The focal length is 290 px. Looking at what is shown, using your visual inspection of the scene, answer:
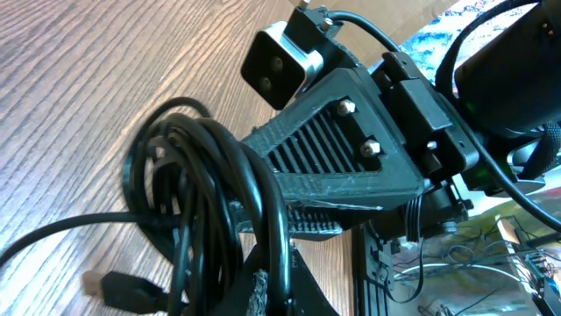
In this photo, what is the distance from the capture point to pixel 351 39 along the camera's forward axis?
31.80 inches

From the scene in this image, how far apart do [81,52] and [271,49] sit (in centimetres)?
25.1

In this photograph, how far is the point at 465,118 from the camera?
0.576ft

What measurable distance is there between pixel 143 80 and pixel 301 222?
0.29m

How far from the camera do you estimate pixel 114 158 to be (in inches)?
10.84

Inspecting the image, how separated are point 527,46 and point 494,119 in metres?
0.04

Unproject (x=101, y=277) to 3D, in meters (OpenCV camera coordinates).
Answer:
(-0.145, 0.096, 0.226)

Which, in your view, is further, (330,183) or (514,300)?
(514,300)

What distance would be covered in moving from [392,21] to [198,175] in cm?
81.7

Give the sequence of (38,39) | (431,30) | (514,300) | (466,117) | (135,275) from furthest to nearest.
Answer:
(514,300)
(431,30)
(38,39)
(135,275)
(466,117)

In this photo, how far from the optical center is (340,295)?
0.39 m

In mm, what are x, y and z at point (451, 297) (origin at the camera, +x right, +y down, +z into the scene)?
(904, 734, 1495)

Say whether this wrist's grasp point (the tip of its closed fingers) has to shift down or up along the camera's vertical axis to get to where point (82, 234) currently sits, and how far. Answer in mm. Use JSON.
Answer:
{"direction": "down", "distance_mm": 29}

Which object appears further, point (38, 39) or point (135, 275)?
point (38, 39)

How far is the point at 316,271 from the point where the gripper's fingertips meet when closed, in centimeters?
31.5

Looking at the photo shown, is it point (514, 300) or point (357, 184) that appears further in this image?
point (514, 300)

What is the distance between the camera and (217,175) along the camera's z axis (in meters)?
0.09

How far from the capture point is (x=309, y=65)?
166 mm

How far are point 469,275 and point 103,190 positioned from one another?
5.420 ft

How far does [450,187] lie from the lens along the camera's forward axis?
0.37 metres

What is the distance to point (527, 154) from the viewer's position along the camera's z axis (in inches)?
8.06

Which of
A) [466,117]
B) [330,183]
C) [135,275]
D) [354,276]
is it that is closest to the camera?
[330,183]

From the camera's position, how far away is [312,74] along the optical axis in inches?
6.66

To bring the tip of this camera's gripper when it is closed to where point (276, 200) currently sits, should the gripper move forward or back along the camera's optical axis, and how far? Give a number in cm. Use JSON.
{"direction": "back", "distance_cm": 1.7}

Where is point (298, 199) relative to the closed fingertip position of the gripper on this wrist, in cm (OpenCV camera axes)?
(0.7, -1.9, 0.6)

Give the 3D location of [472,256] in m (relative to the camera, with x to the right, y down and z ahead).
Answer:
(0.858, 0.442, 1.270)

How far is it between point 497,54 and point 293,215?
142mm
